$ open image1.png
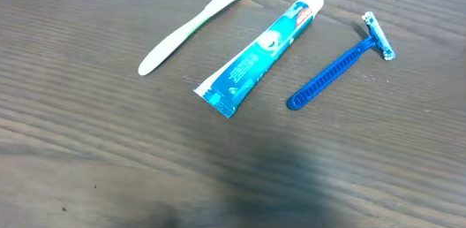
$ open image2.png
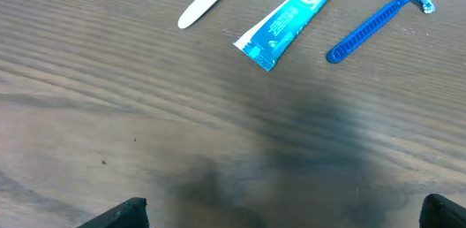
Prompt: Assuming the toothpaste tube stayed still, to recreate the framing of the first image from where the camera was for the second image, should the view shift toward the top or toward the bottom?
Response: toward the top

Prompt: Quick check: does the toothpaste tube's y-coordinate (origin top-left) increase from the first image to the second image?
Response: no

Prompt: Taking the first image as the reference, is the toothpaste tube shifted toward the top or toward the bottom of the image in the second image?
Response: toward the top

